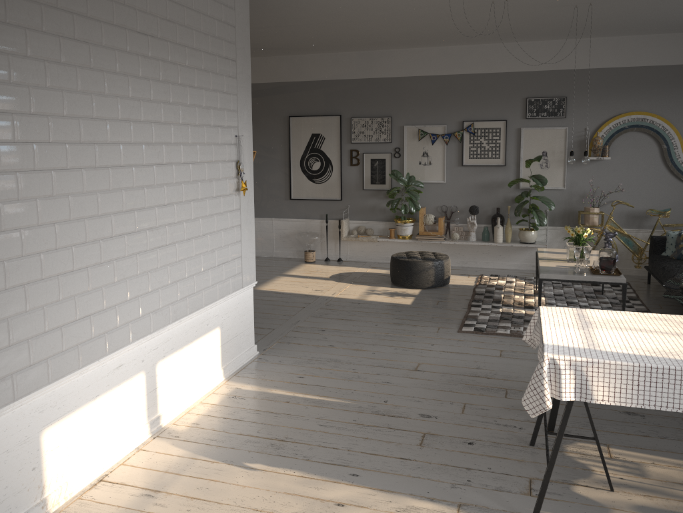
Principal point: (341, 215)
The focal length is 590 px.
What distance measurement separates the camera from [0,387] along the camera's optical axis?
2.41 meters

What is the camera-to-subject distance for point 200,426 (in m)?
3.53

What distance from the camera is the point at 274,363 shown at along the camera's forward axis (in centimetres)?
455

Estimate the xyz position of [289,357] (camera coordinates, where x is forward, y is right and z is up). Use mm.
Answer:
(4691, -411, -1119)

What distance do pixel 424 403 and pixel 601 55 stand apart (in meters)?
5.54

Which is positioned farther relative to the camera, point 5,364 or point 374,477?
point 374,477

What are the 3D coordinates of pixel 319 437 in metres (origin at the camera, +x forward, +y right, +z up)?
(3.38, -0.13, -1.27)

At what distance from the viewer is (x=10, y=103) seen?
242 cm

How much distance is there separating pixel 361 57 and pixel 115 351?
244 inches

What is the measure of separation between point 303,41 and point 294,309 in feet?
11.4

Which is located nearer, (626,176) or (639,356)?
(639,356)

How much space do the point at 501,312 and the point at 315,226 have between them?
144 inches

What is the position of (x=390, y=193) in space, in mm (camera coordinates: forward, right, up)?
(7963, 661, 306)

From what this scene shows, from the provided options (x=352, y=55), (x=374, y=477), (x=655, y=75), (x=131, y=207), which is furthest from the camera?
(x=352, y=55)

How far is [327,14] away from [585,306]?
3.98 m

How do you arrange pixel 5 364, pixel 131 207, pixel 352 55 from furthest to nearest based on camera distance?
1. pixel 352 55
2. pixel 131 207
3. pixel 5 364

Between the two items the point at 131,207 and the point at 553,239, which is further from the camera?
the point at 553,239

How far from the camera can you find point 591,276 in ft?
17.1

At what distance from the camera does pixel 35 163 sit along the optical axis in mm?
2557

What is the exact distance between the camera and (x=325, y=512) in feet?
8.80

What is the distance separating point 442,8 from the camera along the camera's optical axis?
5788mm

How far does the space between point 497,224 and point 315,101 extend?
3115mm

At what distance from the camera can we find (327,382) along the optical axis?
13.7ft
